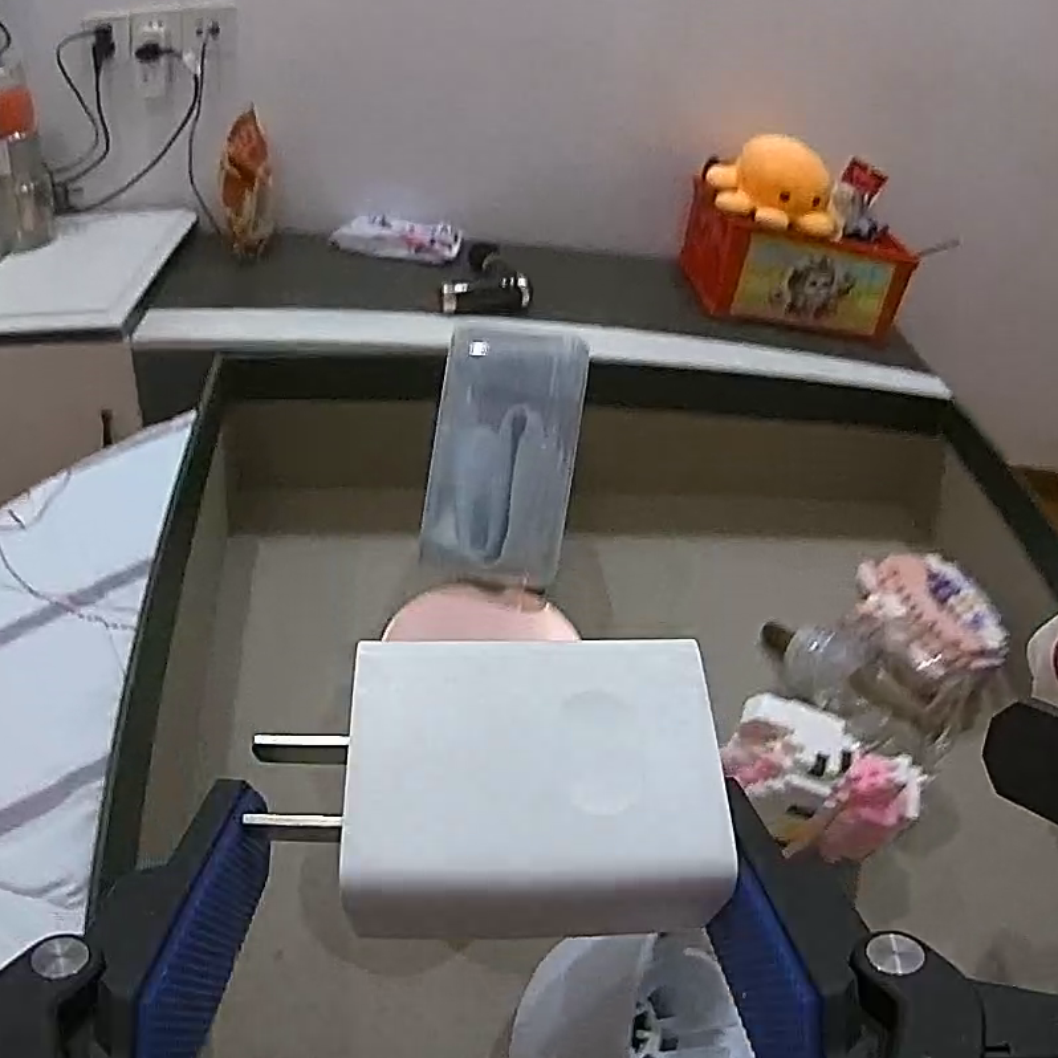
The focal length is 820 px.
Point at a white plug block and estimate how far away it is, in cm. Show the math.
Pixel: (528, 789)
Edges: (346, 790), (723, 788)
Size in pixels = √((723 - 346)² + (790 - 788)²) = 377 px
True size ≈ 4.8 cm
Distance from the camera = focal length × true size / size in pixels = 820 × 4.8 / 377 = 10.4 cm
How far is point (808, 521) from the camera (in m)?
0.297
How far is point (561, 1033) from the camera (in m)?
0.137
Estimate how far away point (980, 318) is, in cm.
134.6
